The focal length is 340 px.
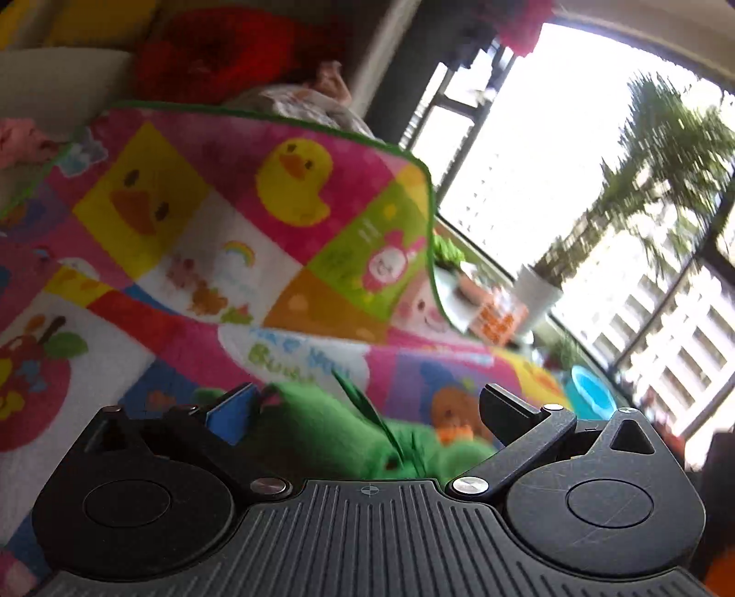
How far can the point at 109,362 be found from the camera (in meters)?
0.205

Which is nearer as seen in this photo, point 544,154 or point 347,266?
point 347,266

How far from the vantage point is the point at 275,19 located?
0.656 m

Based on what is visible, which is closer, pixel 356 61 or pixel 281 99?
pixel 281 99

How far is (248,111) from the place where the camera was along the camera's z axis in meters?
0.415

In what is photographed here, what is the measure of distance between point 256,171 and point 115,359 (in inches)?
12.53

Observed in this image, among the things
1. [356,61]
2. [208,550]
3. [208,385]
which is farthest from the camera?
[356,61]

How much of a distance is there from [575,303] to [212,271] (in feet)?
6.984

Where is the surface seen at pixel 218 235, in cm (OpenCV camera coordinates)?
(-21.0, -9.6, 44.8)

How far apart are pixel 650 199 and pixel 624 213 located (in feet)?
0.599

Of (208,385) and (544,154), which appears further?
(544,154)

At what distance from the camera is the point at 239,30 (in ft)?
2.002

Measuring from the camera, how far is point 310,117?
0.602 m

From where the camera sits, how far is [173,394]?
21.9cm

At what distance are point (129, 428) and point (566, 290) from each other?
2055mm

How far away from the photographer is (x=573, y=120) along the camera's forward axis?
5.898 ft

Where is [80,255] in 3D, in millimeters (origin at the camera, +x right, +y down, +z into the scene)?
(-425, -72, 374)

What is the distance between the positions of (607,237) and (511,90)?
1.480 metres

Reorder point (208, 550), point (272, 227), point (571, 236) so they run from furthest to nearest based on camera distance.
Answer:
point (571, 236), point (272, 227), point (208, 550)

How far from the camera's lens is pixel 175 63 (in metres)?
0.602

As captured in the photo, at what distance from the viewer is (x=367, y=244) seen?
1.775 feet

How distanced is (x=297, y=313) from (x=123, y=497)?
0.493 m

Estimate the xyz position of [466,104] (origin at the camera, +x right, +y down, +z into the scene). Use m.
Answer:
(0.842, -1.702, 2.494)
